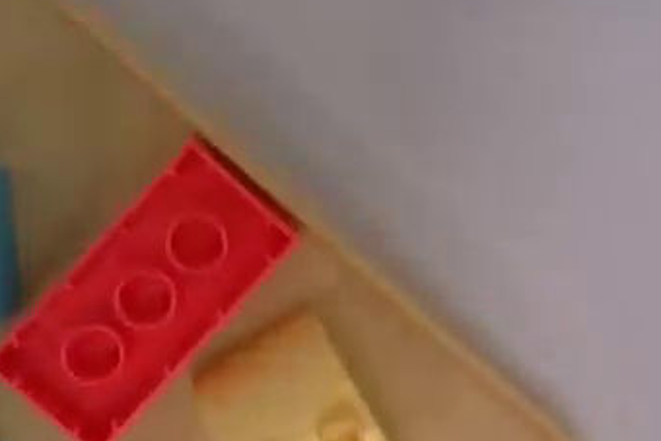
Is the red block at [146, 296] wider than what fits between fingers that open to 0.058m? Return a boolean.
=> False
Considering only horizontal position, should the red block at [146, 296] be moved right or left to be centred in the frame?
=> Right.
